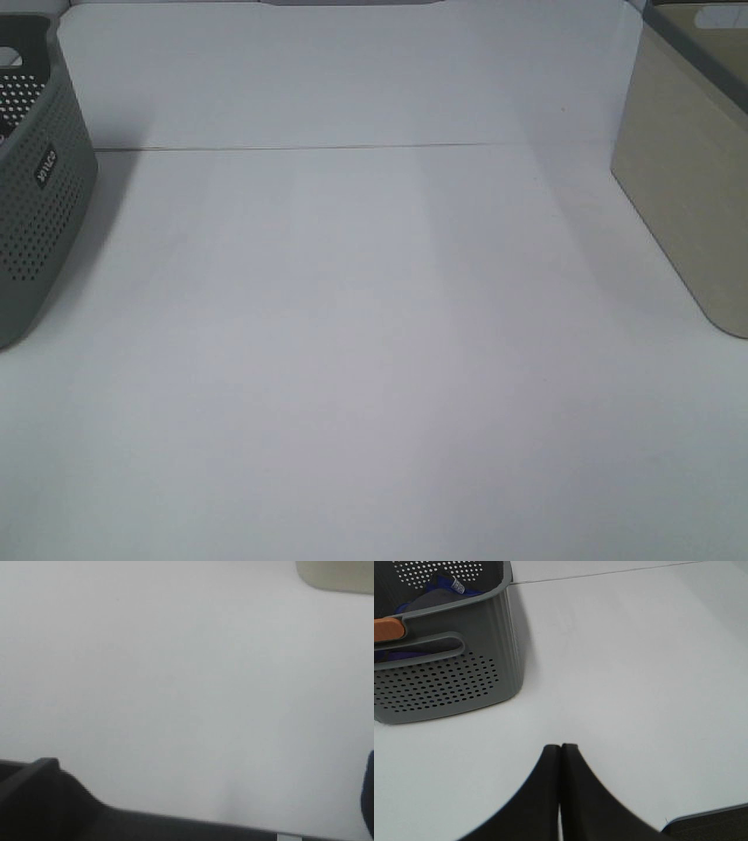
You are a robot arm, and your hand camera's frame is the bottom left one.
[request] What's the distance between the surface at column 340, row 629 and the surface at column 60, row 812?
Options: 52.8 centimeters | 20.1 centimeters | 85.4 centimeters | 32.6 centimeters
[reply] 32.6 centimeters
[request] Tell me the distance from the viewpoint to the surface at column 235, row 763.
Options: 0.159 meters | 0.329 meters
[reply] 0.329 meters
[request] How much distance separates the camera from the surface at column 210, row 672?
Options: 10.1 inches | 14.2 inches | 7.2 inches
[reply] 14.2 inches
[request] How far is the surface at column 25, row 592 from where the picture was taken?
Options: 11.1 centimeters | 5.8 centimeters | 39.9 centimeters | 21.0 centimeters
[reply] 39.9 centimeters
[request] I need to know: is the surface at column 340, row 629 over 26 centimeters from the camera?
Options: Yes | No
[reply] Yes
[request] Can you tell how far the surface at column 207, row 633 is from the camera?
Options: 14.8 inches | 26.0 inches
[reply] 14.8 inches
